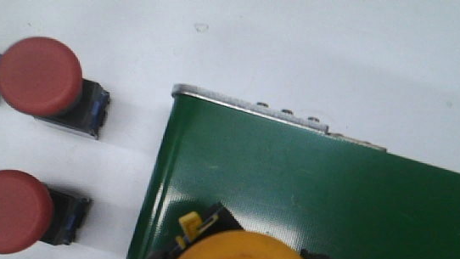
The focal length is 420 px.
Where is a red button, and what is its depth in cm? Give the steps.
Pixel: (9, 205)
Endpoints: (9, 170), (9, 252)
Size in the image = 252 − 170 = 82 px
Real size ≈ 3.7 cm
Distance from the camera = focal length × real size / size in the image = 420 × 3.7 / 82 = 19.0 cm
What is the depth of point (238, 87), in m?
0.280
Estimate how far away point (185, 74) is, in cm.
27.6
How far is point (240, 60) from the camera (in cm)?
28.1
